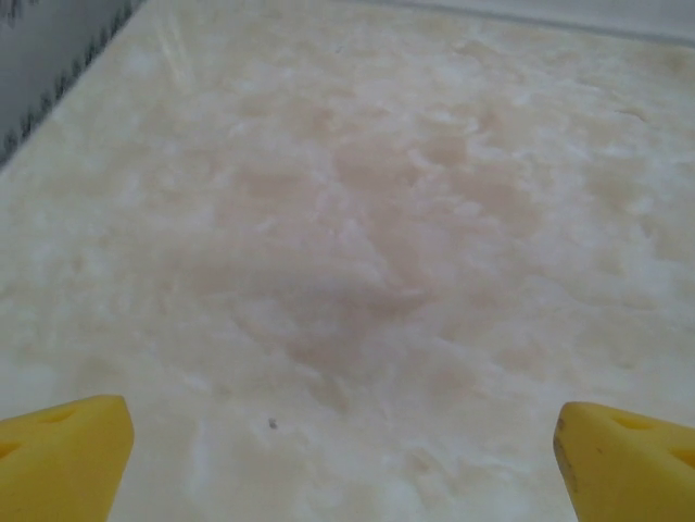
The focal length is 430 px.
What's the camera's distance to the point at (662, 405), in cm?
25.2
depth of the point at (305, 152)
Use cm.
35.5
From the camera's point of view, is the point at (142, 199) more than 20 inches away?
No.
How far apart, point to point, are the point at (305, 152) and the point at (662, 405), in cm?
30.1
